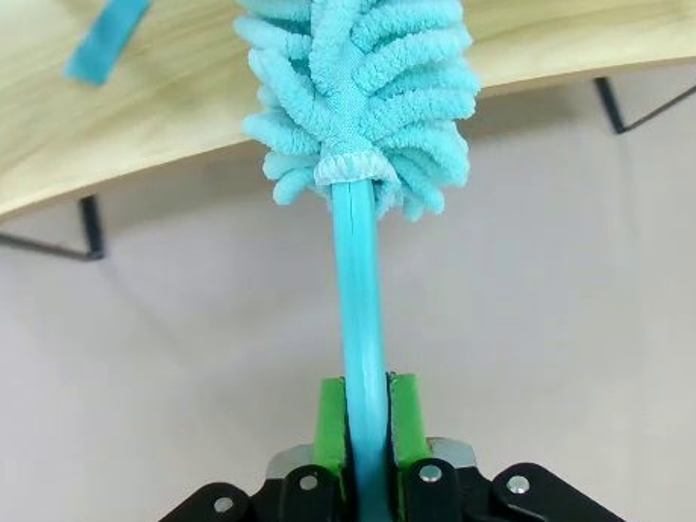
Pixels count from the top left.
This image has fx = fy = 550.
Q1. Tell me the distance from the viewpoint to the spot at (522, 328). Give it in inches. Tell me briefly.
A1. The camera is separated from the spot at (522, 328) by 14.6 in.

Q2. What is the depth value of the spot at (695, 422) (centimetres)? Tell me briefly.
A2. The z-distance from the camera to the spot at (695, 422) is 37.2 cm.

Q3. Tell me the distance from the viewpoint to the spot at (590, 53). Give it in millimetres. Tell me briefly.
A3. From the lens, the spot at (590, 53) is about 218 mm away.

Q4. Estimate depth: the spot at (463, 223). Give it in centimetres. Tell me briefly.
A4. The spot at (463, 223) has a depth from the camera of 37.4 cm.

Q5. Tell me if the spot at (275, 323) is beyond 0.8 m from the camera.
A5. no

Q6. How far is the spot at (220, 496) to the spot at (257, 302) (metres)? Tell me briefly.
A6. The distance of the spot at (220, 496) from the spot at (257, 302) is about 0.267 m.

